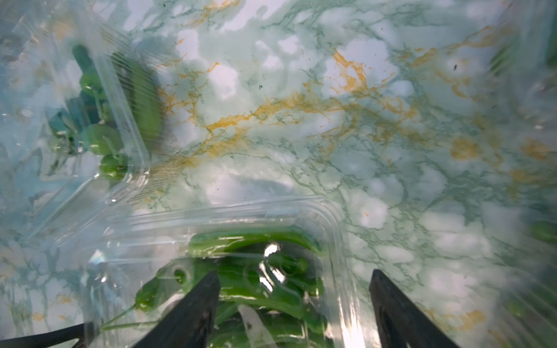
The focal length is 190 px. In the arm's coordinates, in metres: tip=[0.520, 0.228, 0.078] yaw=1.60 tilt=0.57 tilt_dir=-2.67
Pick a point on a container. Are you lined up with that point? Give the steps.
Container: pixel (271, 247)
Spot straight below the gripper: (306, 248)
Gap right in the image ≈ -0.024 m
Gap up in the image ≈ 0.001 m
Image right, in the arm's axes = (cos(yaw), sin(yaw)) = (cos(1.60), sin(1.60)) = (-0.029, 1.000)
Image up, in the arm's axes = (-sin(yaw), cos(yaw)) = (-1.000, -0.029)
Move = gap right × image right + gap up × image up = -0.024 × (-0.029, 1.000) + 0.001 × (-1.000, -0.029) = (0.000, -0.024) m
New position = tip + move = (0.520, 0.228) + (0.000, -0.024) = (0.520, 0.204) m
Distance to move = √(0.000² + (-0.024)²) = 0.024 m
Lined up (within 0.02 m)? 0.024 ≥ 0.02, so no
